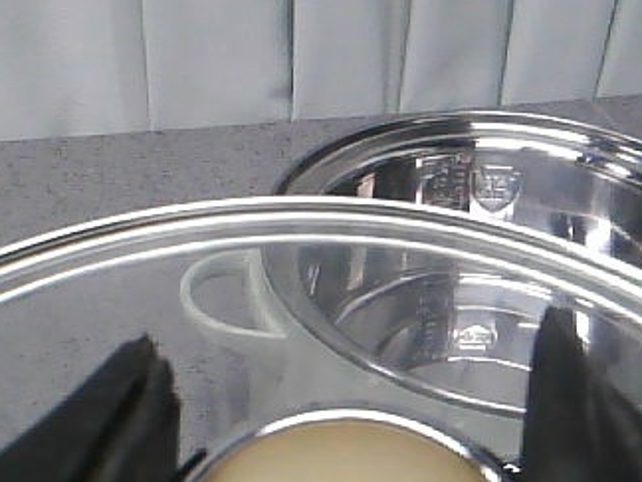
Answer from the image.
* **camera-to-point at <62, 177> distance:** 728 mm
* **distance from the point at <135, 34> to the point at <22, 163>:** 129 mm
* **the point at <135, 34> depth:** 739 mm
